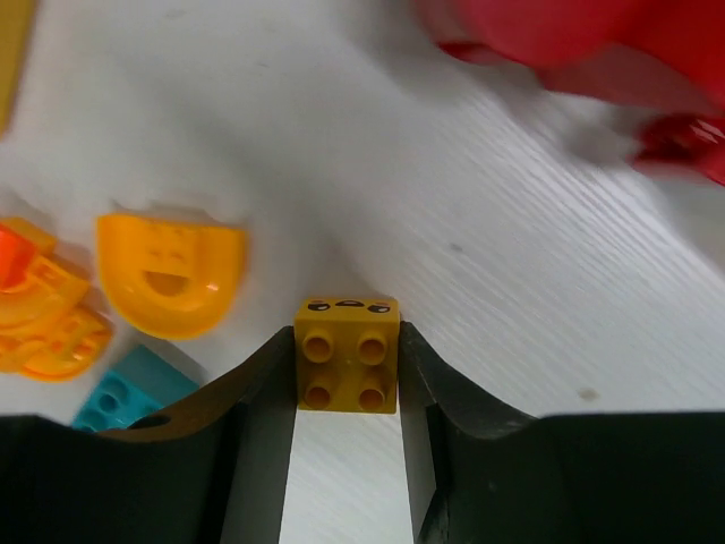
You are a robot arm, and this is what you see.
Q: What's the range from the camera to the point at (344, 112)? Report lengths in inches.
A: approx. 5.3 in
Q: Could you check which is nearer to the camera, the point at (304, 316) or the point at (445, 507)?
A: the point at (445, 507)
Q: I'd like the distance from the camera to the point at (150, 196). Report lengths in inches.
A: approx. 5.8 in
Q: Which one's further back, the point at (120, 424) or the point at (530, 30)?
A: the point at (120, 424)
